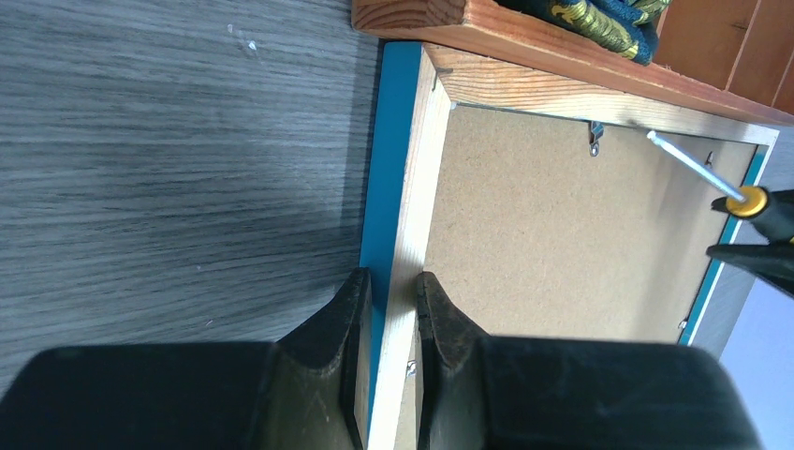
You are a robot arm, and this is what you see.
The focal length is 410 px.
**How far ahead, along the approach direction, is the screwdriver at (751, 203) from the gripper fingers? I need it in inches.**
2.9 inches

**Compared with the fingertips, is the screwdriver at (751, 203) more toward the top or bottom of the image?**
Top

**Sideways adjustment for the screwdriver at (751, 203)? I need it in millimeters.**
Right 204 millimeters

